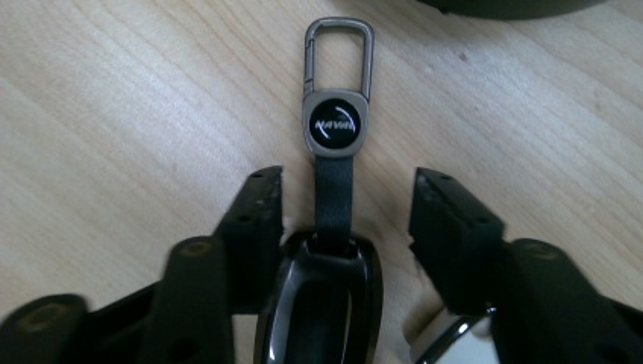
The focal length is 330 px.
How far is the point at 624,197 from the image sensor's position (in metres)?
0.11

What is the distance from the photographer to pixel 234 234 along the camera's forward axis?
70 millimetres

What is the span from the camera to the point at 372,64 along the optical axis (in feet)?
0.34

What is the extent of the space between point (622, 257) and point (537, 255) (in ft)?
0.27

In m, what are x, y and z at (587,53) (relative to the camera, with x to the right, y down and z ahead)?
(0.084, -0.040, 0.103)

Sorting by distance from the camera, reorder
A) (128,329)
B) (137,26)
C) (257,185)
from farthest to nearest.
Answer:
(137,26) → (257,185) → (128,329)

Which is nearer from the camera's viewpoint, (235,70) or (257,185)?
(257,185)

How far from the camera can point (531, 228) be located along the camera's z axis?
0.12m

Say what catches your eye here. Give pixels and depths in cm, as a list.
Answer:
- car key fob [319, 299]: 9.0 cm

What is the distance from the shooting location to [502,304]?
6.5cm

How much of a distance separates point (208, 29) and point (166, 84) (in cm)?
2.3

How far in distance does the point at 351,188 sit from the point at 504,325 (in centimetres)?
4.6

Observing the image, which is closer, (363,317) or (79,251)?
(363,317)

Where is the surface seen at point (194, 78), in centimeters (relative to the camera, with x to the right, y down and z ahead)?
(-4.2, -3.4, 10.9)

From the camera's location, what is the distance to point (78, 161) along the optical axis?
117 mm

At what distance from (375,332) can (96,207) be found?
4.21 inches

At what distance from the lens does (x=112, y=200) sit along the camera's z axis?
11.9cm

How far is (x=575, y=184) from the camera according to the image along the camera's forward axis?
0.11 meters
